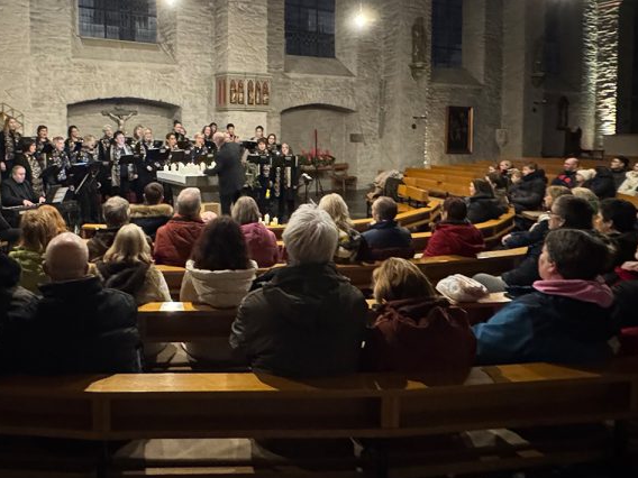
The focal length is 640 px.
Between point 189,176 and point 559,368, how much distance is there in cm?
802

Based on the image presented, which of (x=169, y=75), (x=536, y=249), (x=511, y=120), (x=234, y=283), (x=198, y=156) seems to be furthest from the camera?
(x=511, y=120)

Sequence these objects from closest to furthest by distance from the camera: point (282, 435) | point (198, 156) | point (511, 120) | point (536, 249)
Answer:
point (282, 435), point (536, 249), point (198, 156), point (511, 120)

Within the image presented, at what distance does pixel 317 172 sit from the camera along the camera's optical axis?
555 inches

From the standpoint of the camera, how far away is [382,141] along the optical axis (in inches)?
706

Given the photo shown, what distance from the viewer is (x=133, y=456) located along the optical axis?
7.82ft

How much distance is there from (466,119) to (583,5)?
17.8 feet

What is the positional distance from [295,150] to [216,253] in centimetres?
1369

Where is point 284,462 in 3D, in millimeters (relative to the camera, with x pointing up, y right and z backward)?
(-841, -141, -2430)

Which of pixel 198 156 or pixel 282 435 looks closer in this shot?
pixel 282 435

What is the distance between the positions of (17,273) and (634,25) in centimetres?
2297

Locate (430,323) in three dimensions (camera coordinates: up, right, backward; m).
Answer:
(-0.32, 0.40, -2.56)

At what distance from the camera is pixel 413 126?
1805 cm

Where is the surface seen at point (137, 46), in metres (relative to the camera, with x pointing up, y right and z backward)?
(4.23, -3.99, -13.52)

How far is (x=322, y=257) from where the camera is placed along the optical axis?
8.46 feet

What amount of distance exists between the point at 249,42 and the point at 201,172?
530cm

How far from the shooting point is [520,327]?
9.20 ft

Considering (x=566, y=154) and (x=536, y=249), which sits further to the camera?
(x=566, y=154)

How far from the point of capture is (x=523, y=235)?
6.45 meters

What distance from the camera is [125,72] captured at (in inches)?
513

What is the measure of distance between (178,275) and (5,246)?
3.76m

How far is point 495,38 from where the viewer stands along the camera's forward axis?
2035 cm

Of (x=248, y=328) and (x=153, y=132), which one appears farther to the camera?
(x=153, y=132)
